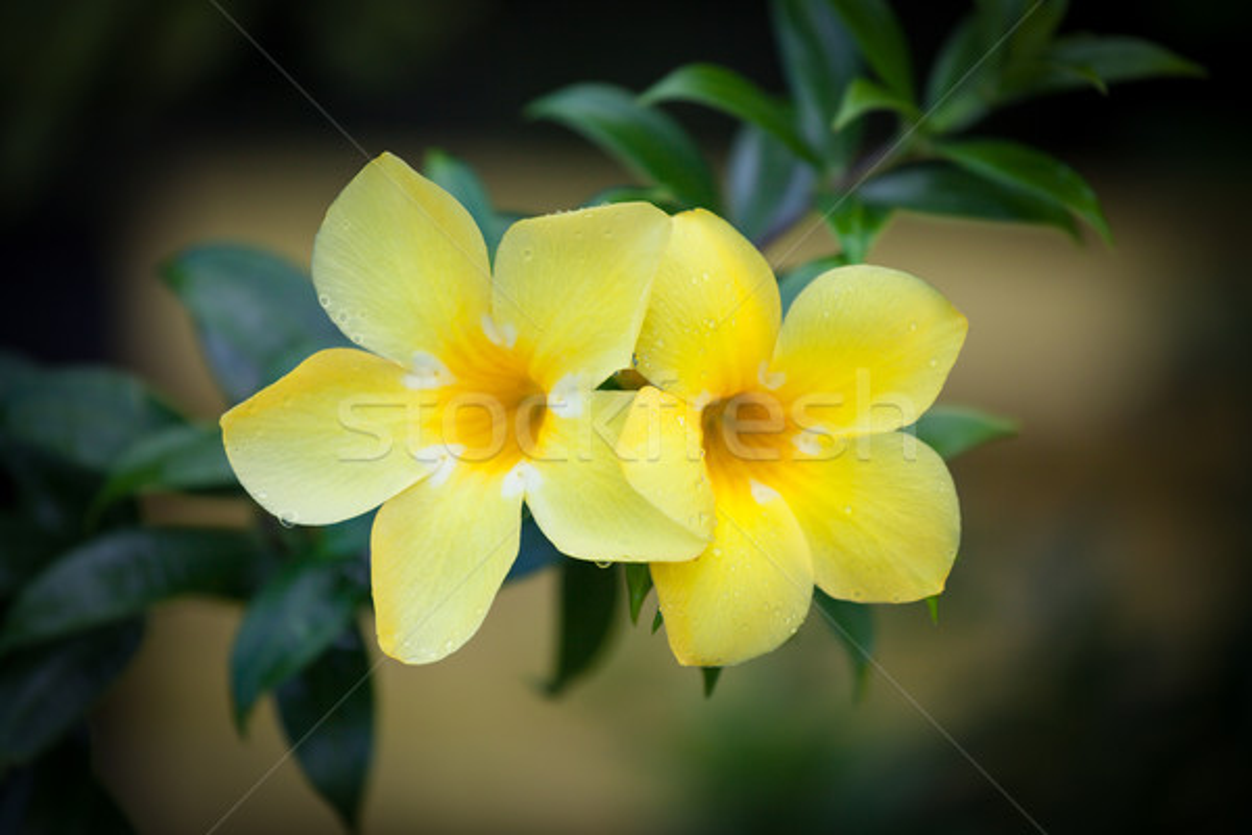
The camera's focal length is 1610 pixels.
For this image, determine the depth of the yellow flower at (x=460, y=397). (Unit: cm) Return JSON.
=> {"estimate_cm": 29.9}
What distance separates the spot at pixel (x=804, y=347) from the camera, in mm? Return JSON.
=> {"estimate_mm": 290}
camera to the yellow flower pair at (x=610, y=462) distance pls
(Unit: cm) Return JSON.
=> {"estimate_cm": 27.5}
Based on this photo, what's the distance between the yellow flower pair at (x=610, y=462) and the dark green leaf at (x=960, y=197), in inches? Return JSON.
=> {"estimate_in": 5.5}
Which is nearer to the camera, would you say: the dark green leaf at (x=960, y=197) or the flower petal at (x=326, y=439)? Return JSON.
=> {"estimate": "flower petal"}
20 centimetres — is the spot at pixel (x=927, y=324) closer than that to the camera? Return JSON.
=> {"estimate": false}
